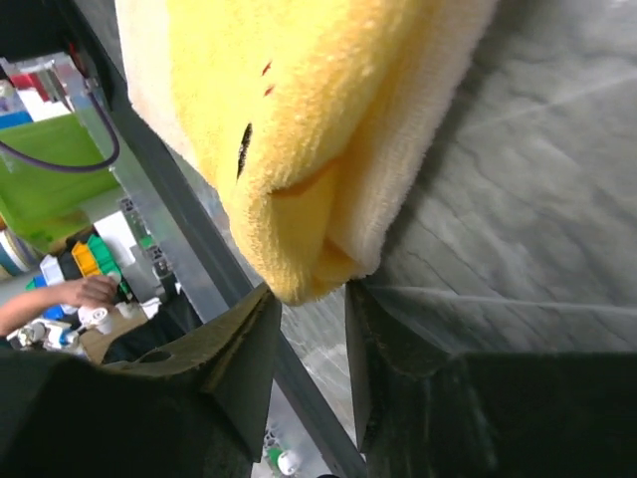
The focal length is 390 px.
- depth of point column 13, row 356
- 34 millimetres.
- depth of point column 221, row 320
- 100 millimetres.
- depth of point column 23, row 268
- 2185 millimetres.
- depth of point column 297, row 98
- 68 millimetres.
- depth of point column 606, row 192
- 61 millimetres.
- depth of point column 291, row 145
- 73 millimetres.
